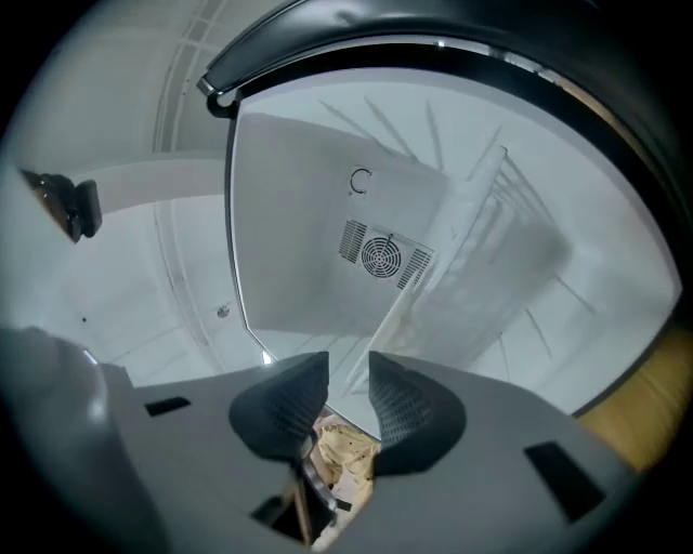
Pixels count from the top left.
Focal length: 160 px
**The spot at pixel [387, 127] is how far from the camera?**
11.3 cm

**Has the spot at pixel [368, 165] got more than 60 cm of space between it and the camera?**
No

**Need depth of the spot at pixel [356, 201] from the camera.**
30.2 cm

